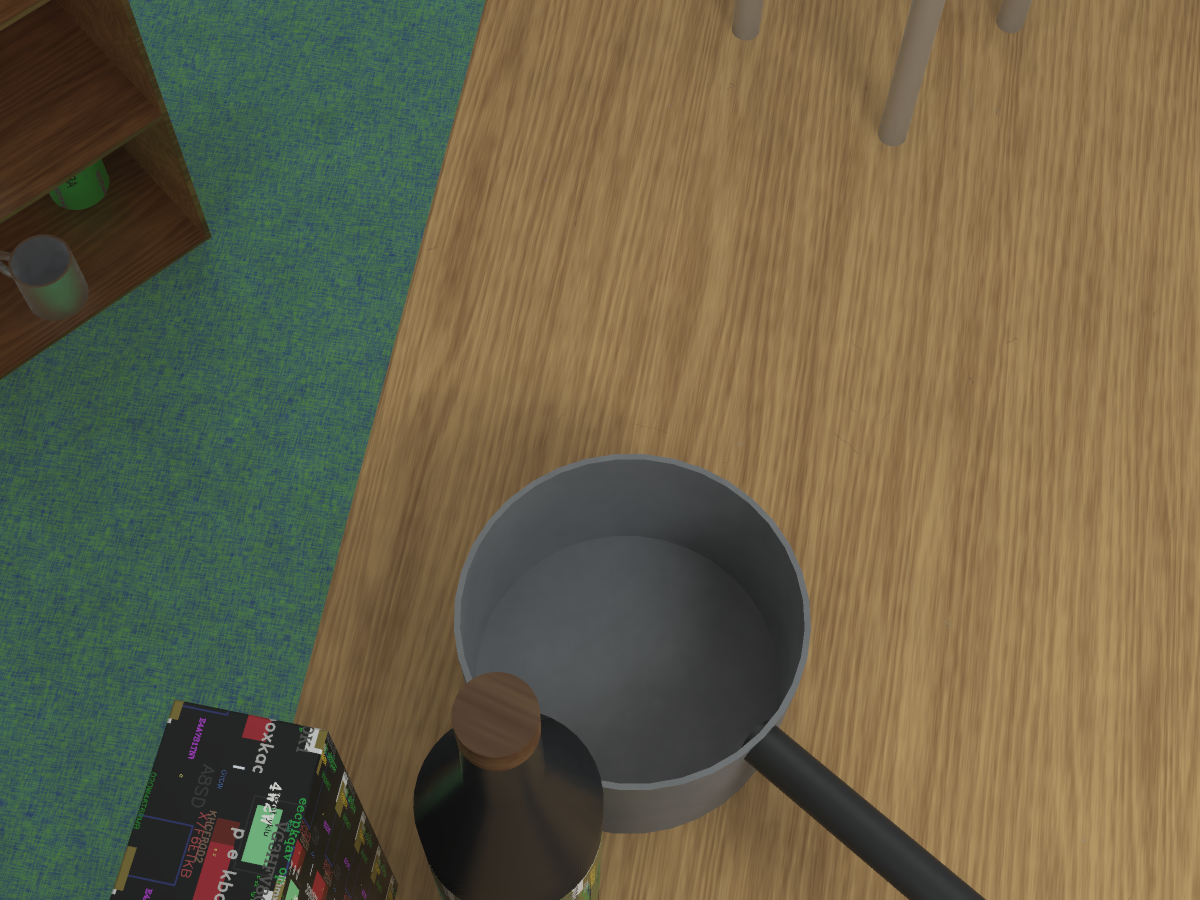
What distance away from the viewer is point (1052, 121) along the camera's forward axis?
3.485 feet

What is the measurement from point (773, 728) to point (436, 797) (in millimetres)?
197

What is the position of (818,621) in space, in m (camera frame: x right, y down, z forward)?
(0.117, 0.092, 0.917)

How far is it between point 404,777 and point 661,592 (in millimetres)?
166

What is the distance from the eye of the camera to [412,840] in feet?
2.83

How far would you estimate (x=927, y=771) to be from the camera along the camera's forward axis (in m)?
0.88

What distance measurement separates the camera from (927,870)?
0.75 metres

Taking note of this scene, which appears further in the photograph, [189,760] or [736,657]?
[736,657]

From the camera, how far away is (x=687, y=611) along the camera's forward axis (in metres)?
0.92

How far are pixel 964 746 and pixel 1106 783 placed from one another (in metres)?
0.07

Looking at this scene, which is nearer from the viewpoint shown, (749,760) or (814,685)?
(749,760)

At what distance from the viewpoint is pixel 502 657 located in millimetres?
902

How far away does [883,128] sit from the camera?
3.425 ft

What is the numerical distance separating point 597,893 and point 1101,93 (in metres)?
0.60

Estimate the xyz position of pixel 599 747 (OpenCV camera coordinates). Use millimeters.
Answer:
(0, 153, 882)

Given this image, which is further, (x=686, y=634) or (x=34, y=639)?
(x=34, y=639)

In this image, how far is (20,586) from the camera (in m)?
1.89
